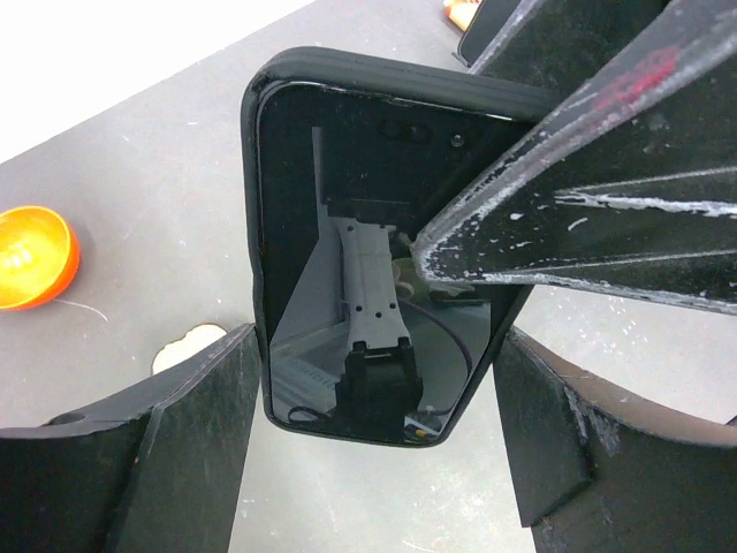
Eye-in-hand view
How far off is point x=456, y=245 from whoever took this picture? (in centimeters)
About 9.6 centimeters.
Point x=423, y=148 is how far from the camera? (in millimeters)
That's 91 millimeters.
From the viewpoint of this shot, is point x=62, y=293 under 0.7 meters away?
yes
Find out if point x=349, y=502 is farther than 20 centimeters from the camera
yes
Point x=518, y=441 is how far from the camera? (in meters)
Point x=518, y=441 sits about 0.117 meters away.
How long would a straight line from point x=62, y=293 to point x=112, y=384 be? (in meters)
Roughly 0.128 meters in a straight line.
